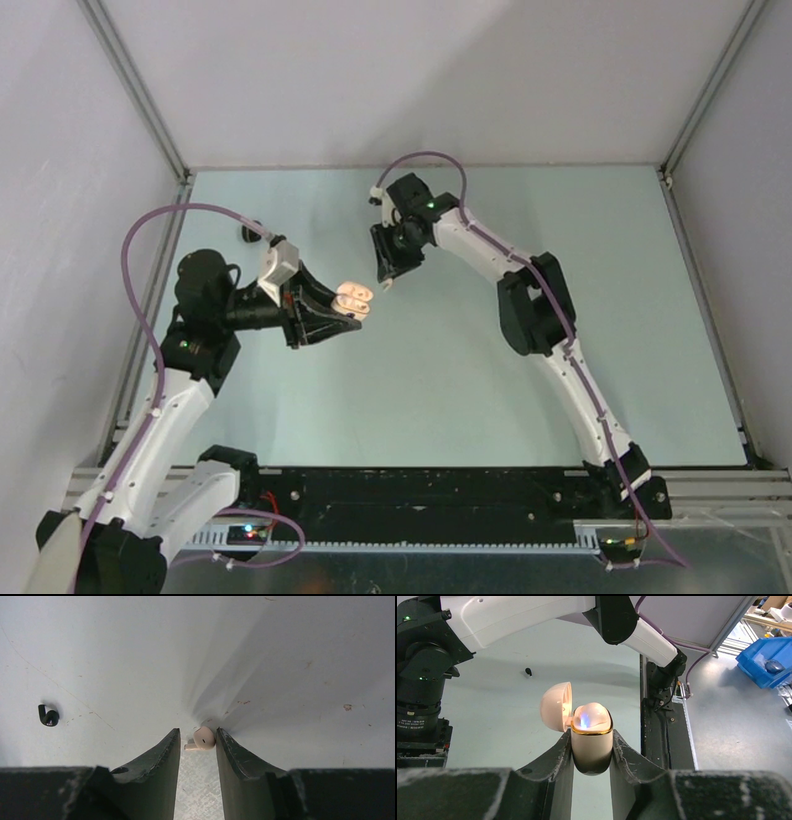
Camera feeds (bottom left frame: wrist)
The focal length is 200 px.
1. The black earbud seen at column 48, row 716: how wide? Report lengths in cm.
2.5
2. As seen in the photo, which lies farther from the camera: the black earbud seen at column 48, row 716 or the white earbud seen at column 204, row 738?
black earbud
